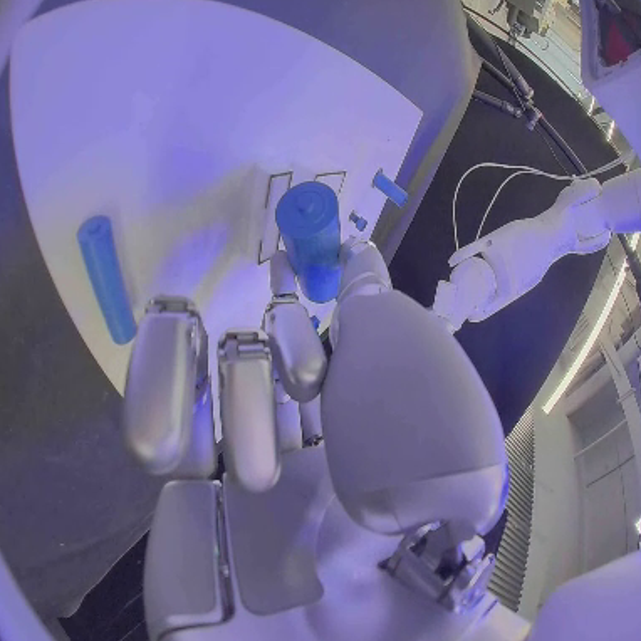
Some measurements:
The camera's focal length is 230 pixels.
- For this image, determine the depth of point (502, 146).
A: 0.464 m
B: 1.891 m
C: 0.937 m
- A
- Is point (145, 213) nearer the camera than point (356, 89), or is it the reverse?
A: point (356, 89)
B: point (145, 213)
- B
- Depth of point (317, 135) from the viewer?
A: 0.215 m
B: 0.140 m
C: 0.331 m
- B
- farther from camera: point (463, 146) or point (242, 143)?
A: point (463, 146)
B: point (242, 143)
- A
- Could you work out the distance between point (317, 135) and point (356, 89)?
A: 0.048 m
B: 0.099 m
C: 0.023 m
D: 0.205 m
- A
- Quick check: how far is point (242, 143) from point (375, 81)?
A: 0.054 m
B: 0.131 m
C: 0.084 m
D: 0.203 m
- B
